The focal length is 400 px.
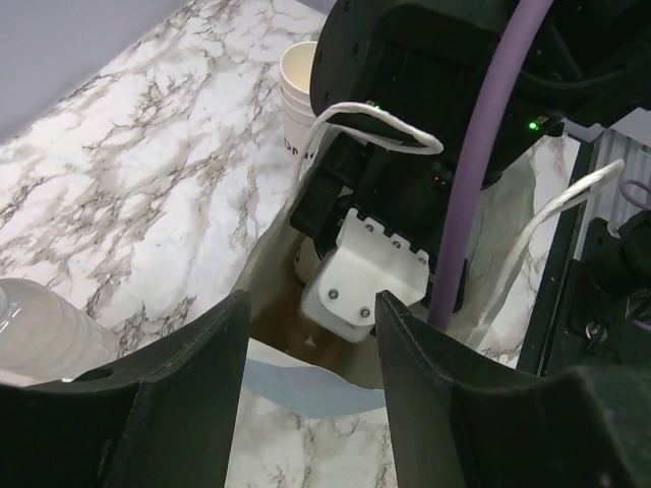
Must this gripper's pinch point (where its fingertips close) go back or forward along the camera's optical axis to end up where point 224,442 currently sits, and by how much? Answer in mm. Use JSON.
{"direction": "back", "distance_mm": 38}

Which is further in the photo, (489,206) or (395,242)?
(489,206)

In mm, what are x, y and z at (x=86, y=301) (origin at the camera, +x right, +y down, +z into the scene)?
(-271, 59, 443)

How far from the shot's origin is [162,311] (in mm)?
451

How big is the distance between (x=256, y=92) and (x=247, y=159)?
5.17 inches

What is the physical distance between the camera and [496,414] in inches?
1.82

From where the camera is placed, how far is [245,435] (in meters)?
0.409

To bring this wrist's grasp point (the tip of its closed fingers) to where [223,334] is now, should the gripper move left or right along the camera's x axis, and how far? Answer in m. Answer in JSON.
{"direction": "left", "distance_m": 0.023}

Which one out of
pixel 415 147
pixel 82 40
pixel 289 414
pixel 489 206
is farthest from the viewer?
pixel 82 40

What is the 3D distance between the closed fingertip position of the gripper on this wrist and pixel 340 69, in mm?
100

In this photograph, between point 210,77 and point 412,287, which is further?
point 210,77

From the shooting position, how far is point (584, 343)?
51.2cm

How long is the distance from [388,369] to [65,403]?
9.1 centimetres

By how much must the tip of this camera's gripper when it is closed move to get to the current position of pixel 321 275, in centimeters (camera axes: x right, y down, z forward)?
(0.3, -0.5, 6.4)

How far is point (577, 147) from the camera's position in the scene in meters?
0.673

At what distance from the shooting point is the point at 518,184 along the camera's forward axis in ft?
0.891

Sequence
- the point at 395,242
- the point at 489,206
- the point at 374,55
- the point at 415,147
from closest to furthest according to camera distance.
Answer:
the point at 374,55
the point at 415,147
the point at 395,242
the point at 489,206

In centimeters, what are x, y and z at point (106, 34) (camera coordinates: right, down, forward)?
(-32.4, -31.4, 57.5)

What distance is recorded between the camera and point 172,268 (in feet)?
1.557

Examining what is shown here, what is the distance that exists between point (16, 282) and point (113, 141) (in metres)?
0.316

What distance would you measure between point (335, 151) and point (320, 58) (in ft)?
0.346

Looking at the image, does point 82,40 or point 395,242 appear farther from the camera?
point 82,40

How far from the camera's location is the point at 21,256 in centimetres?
45.3

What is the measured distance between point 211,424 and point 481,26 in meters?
0.164

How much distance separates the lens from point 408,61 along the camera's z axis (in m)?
0.160

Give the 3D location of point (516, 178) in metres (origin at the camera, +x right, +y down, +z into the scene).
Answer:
(0.129, -0.048, 0.272)

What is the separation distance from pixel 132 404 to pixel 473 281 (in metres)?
0.248
